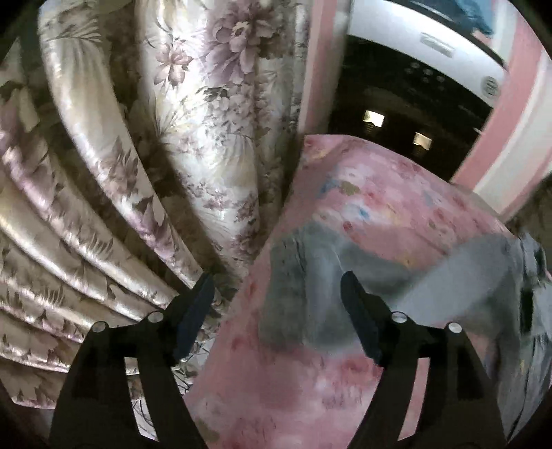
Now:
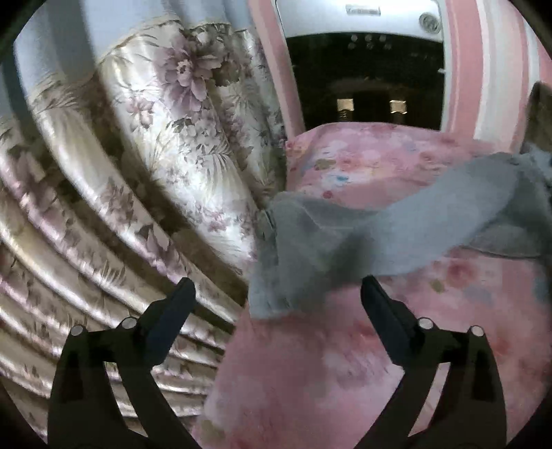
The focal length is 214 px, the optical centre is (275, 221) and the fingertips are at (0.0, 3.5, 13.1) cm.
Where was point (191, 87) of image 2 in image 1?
[240, 55]
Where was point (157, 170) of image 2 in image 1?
[171, 134]
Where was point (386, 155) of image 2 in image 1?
[406, 201]
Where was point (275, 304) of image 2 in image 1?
[289, 336]
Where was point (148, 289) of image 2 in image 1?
[134, 264]
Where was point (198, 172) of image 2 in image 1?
[215, 149]
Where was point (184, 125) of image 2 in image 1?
[217, 96]
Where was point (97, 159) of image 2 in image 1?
[108, 114]
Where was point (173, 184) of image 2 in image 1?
[183, 154]
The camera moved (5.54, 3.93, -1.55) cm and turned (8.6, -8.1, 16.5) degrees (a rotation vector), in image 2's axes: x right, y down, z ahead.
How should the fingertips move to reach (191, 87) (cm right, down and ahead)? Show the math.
In image 1: (240, 55)
Lens distortion: too large to triangulate
Depth by eye ≈ 22.9 cm
Right of the camera ≈ -11.3 cm
Down from the camera ≈ -17.9 cm
From the fingertips = (right, down, depth) - fingertips = (-11.3, -17.9, 22.9) - (0.0, 3.5, 13.1) = (-11.3, -21.4, 9.8) cm
Between the fingers? no
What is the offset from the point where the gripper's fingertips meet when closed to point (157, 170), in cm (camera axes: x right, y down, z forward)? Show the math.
In image 1: (171, 134)
Lens distortion: large, but it mostly cancels out here
Corrected for the turn = (171, 134) rotated by (-8.6, 8.1, -16.5) degrees = (195, 198)
Shift in x = 195 - 157 = 38 px
Pixels from centre = 195 - 275 = -80 px
Depth = (focal length * move right - pixels from centre * move ahead) / shift = (214 * 5.54 - (-80) * (-1.55)) / 38 = (1185.56 - 124) / 38 = 1061.56 / 38 = 27.9 cm
Right of the camera ≈ -17.6 cm
Down from the camera ≈ -7.6 cm
From the fingertips = (right, down, depth) - fingertips = (-17.6, -7.6, 27.9) - (0.0, 3.5, 13.1) = (-17.6, -11.1, 14.8) cm
Between the fingers? no
